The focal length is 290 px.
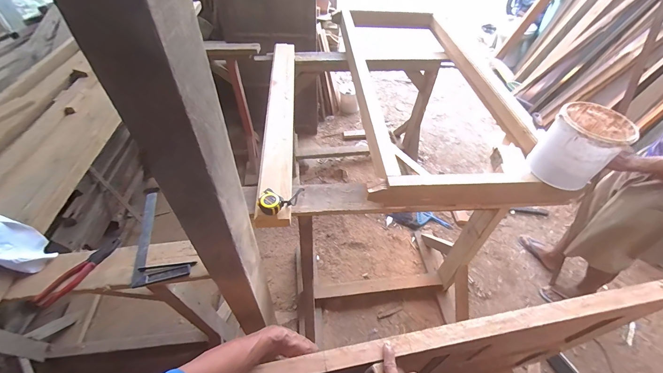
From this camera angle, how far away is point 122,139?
164.2 centimetres

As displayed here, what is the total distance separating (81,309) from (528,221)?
2412mm

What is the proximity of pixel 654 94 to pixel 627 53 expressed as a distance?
365mm

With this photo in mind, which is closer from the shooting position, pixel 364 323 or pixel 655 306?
pixel 655 306

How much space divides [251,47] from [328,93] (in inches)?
35.56

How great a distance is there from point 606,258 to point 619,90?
1.259 meters

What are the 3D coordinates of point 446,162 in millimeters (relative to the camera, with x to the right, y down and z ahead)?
(849, -178, 2138)

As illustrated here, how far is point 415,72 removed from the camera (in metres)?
1.720

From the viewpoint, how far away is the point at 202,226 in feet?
1.678

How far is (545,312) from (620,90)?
1.969 meters

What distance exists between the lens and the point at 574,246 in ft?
4.190

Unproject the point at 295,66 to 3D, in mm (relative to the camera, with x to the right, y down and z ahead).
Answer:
(-192, -640, 1556)

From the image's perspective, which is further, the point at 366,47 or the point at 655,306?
the point at 366,47

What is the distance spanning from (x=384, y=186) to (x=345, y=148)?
127.1cm

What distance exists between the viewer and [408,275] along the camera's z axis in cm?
149.0

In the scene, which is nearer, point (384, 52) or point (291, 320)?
point (291, 320)

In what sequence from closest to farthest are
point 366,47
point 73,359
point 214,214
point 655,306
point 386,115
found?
point 214,214 < point 655,306 < point 73,359 < point 366,47 < point 386,115

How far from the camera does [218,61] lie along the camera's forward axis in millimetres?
1599

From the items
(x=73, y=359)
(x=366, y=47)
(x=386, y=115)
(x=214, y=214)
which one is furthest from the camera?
(x=386, y=115)

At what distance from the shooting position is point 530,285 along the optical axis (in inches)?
61.07

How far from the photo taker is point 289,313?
1368 mm

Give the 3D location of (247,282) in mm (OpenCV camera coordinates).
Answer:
(-192, 218, 660)

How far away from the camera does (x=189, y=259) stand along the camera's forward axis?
718 millimetres
